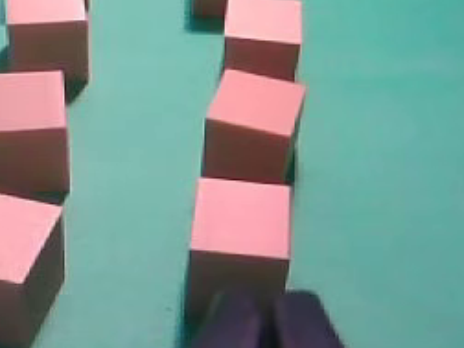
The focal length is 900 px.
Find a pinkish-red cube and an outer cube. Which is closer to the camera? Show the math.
Pinkish-red cube: at (262, 26), depth ≈ 35.6 cm
Outer cube: at (21, 122), depth ≈ 29.5 cm
Comparison: 29.5 < 35.6
Answer: outer cube
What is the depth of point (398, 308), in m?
0.288
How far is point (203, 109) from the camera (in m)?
0.357
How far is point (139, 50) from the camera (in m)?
0.383
